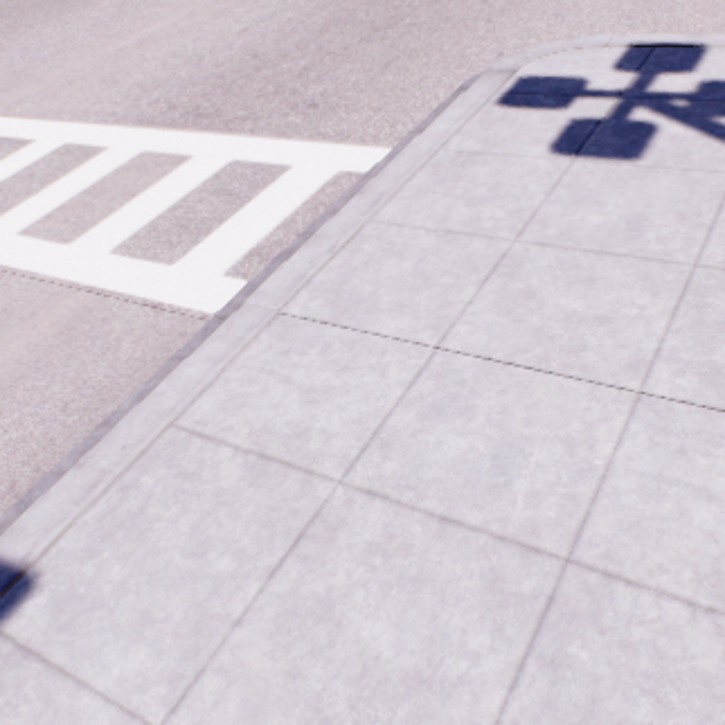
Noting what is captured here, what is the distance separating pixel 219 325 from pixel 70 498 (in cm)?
183

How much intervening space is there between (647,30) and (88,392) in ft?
24.6

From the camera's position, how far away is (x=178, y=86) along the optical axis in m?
10.3

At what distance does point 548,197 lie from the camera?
5551 millimetres

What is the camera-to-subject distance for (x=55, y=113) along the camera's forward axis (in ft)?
34.3

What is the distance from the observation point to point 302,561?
348 centimetres

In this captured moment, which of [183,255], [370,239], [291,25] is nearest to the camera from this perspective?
[370,239]

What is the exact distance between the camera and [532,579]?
3.13 metres

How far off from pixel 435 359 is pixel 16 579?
2.57 m

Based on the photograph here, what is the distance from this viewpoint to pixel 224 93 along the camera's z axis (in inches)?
383

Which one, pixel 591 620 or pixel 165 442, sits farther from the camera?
pixel 165 442

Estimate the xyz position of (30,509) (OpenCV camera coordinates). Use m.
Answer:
(-1.84, 0.83, 4.12)

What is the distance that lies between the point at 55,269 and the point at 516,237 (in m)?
4.29

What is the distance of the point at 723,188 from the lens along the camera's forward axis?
5.14 meters

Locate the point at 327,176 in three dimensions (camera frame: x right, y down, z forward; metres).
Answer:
(-0.32, -1.83, 7.22)

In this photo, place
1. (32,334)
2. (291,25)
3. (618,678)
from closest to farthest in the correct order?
1. (618,678)
2. (32,334)
3. (291,25)

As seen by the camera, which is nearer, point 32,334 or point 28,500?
point 28,500

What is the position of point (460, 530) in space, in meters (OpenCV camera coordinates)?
(0.48, 0.81, 3.42)

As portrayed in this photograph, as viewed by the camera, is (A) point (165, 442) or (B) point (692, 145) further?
(B) point (692, 145)

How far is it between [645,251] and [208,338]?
303 centimetres

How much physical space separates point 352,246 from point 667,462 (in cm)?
299

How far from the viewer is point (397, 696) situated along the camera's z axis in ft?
9.43

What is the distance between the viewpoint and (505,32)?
9.40 metres
